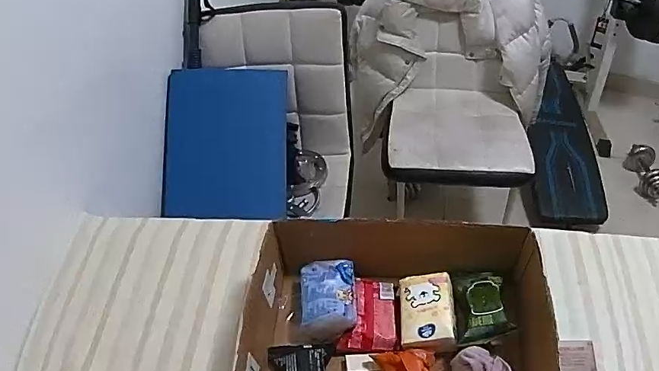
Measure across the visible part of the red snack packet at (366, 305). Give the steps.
Physical span ≈ 9.2 cm
Opposite edges: (366, 279), (366, 351)
Span in the image = 351 - 279 = 72 px
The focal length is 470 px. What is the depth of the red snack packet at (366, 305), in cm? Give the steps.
Distance = focal length × physical span / span in the image = 470 × 9.2 / 72 = 60.1 cm
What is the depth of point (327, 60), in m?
1.06
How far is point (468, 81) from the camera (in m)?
1.39
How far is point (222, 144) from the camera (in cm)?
101.2
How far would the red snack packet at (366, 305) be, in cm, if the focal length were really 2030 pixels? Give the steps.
Distance = focal length × physical span / span in the image = 2030 × 9.2 / 72 = 259.4 cm
